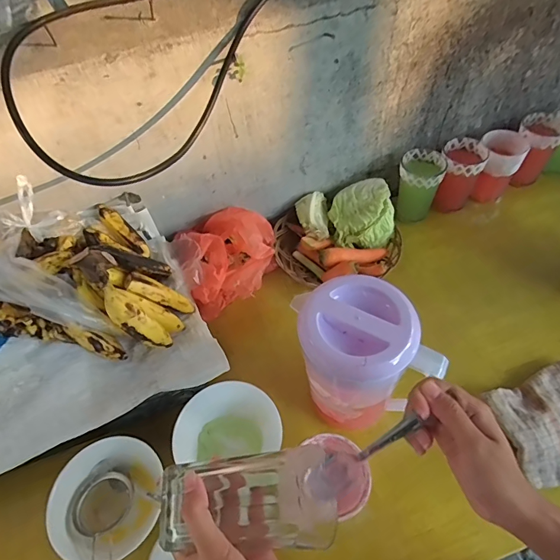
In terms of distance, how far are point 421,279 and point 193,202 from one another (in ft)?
1.35

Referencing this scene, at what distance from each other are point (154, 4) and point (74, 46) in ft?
0.35

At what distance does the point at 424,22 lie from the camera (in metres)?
0.60

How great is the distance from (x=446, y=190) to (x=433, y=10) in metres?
0.32

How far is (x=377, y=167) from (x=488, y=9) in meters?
0.28

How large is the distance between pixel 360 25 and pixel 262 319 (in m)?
0.46

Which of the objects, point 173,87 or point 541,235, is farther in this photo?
point 541,235

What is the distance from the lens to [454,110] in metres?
0.75

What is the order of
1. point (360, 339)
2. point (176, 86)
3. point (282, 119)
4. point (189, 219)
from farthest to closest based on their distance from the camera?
1. point (189, 219)
2. point (282, 119)
3. point (176, 86)
4. point (360, 339)

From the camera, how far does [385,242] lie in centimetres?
74.3

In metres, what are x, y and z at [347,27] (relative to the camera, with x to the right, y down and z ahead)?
(0.090, -0.339, 0.558)

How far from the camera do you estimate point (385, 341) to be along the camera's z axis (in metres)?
0.42

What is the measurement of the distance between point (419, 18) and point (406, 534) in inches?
27.14

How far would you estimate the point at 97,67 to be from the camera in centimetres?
50.0

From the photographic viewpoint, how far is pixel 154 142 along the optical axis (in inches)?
23.80

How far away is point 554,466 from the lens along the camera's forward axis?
51.9 centimetres

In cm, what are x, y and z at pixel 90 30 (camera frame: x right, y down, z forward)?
(-22.4, -29.4, 49.0)

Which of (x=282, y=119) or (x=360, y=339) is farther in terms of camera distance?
(x=282, y=119)

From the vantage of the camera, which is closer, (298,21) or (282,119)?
(298,21)

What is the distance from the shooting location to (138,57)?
0.51m

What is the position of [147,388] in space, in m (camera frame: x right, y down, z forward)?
(-0.168, 0.137, 0.525)

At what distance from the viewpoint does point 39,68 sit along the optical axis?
480 mm

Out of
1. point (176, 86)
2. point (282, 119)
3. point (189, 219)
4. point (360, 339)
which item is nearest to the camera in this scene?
point (360, 339)
